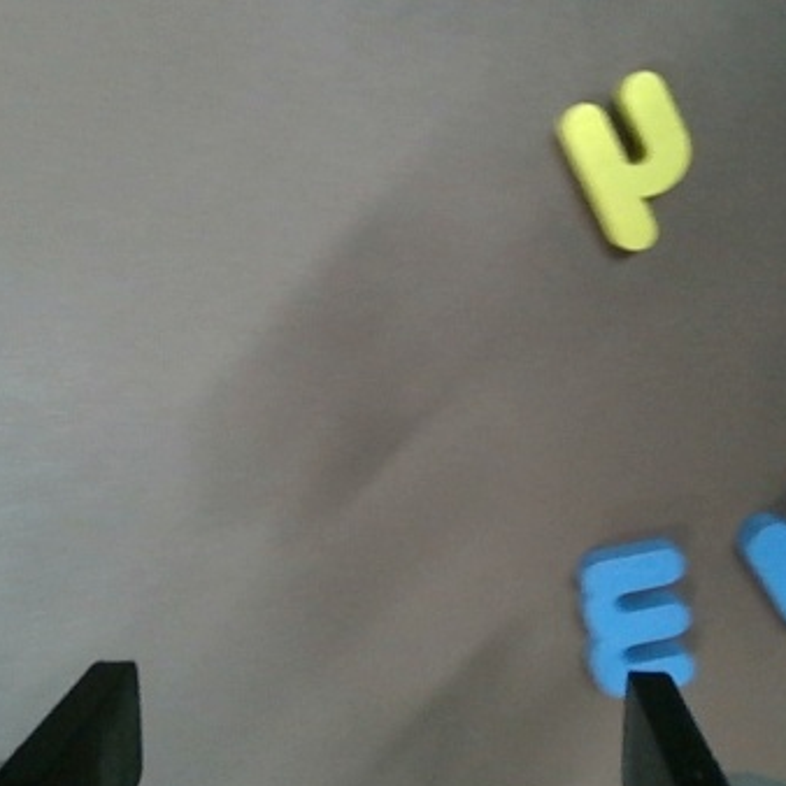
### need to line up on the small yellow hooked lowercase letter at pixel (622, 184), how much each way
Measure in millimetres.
To face the small yellow hooked lowercase letter at pixel (622, 184) head-on, the hand should translate 49 mm to the right and 101 mm up.

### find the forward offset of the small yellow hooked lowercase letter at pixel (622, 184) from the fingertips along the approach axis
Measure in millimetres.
Ignoring sideways offset, the small yellow hooked lowercase letter at pixel (622, 184) is ahead of the fingertips along the gripper's axis by 37 mm.

